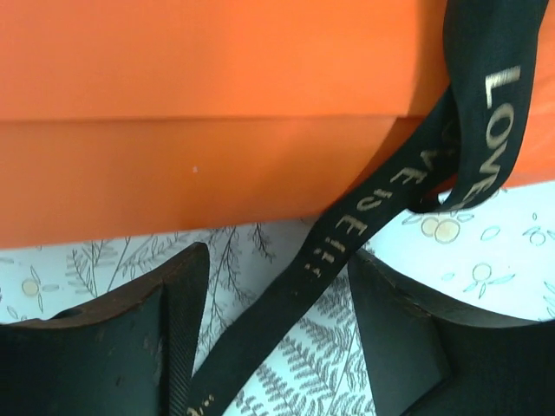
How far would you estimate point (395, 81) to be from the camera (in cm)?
9.3

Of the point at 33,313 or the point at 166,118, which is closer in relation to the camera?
the point at 166,118

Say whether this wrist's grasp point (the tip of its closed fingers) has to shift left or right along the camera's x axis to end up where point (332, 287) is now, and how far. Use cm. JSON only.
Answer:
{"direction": "right", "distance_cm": 2.6}

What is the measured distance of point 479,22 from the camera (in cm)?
8.3

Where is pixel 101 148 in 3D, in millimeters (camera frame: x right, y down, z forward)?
(-51, -18, 100)

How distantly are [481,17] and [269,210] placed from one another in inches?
3.06

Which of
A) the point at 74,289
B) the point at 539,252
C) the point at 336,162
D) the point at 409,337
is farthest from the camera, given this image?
the point at 74,289

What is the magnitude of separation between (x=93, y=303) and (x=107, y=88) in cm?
5.7

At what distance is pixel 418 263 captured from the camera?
0.15 metres

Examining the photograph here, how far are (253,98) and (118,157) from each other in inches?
1.76

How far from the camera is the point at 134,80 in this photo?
93 mm

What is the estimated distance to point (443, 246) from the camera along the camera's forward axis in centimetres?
14.8

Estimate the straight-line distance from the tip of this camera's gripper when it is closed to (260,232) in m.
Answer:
0.01

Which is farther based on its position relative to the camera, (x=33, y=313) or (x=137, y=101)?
(x=33, y=313)

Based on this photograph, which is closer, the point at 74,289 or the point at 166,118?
the point at 166,118

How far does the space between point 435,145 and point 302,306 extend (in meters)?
0.09

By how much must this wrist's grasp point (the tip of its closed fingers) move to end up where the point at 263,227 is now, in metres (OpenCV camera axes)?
(-0.006, -0.010, 0.007)

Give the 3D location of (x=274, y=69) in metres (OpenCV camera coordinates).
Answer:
(0.000, -0.038, 0.091)

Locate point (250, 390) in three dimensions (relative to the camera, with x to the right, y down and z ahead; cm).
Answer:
(-1.2, 9.2, 17.0)

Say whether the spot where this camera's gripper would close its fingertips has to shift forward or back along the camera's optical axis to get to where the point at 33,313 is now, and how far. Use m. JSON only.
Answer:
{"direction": "forward", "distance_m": 0.028}

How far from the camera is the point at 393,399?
9.0 cm

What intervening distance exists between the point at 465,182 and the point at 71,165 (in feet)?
0.38

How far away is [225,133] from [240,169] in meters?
0.01

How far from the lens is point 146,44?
90 mm

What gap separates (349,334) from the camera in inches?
6.28

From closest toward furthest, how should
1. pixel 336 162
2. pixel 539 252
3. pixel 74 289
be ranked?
pixel 336 162 < pixel 539 252 < pixel 74 289

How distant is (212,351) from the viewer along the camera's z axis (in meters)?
0.17
